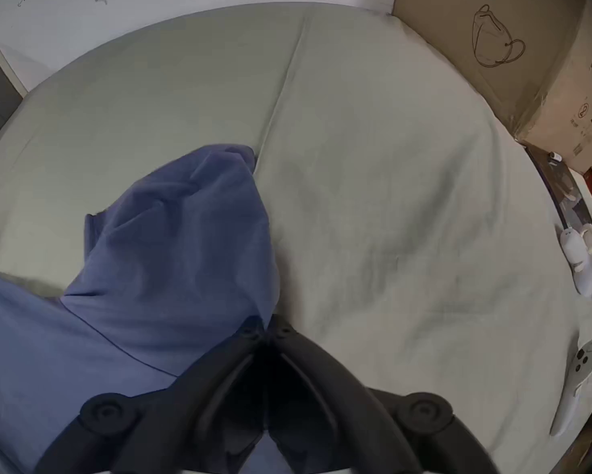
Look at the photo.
### I need to know: is point <319, 101> nearer the camera than point <174, 272> is?
A: No B: Yes
A

### Who's closer to the camera, point <90, 136> or point <178, 177>?
A: point <90, 136> B: point <178, 177>
B

### How far from point <372, 142> is point <90, 136>?
A: 503mm B: 219mm C: 144mm D: 332mm
D

### Which is closer to the camera if you compare point <343, 215> and point <372, 142>?
A: point <372, 142> B: point <343, 215>
B

### Has point <302, 315> got more than 300mm of space between it and the camera?
A: Yes B: No
B

